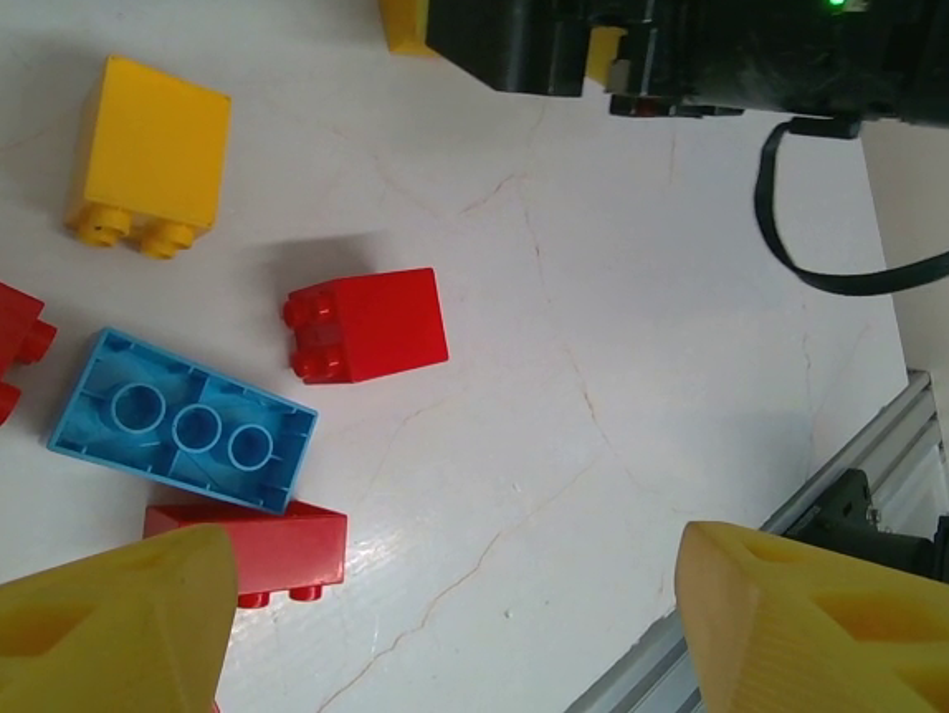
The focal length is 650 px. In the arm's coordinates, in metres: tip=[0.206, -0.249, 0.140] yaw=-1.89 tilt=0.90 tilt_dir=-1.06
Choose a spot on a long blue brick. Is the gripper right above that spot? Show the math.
Long blue brick: pixel (181, 440)
Going straight down, the gripper lands at: (199, 497)
Error right in the picture: about -0.006 m
Error up in the picture: about 0.015 m
Picture right, in the arm's axes = (cos(yaw), sin(yaw)) = (cos(-1.89), sin(-1.89)) = (-0.314, -0.949)
Picture up, in the arm's axes = (-sin(yaw), cos(yaw)) = (0.949, -0.314)
Move = error right * picture right + error up * picture up = -0.006 * (-0.314, -0.949) + 0.015 * (0.949, -0.314) = (0.016, 0.001) m
New position = tip + move = (0.206, -0.249) + (0.016, 0.001) = (0.222, -0.248) m
Distance to move = sqrt(0.016^2 + 0.001^2) = 0.016 m
Lined up (within 0.02 m)? 0.016 < 0.02, so yes
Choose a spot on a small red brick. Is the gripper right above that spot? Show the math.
Small red brick: pixel (369, 321)
Going straight down, the gripper lands at: (199, 497)
Error right in the picture: about 0.043 m
Error up in the picture: about 0.050 m
Picture right, in the arm's axes = (cos(yaw), sin(yaw)) = (cos(-1.89), sin(-1.89)) = (-0.314, -0.949)
Picture up, in the arm's axes = (-sin(yaw), cos(yaw)) = (0.949, -0.314)
Move = error right * picture right + error up * picture up = 0.043 * (-0.314, -0.949) + 0.050 * (0.949, -0.314) = (0.034, -0.057) m
New position = tip + move = (0.206, -0.249) + (0.034, -0.057) = (0.240, -0.306) m
Distance to move = sqrt(0.034^2 + (-0.057)^2) = 0.066 m
Lined up (within 0.02 m)? 0.066 >= 0.02, so no
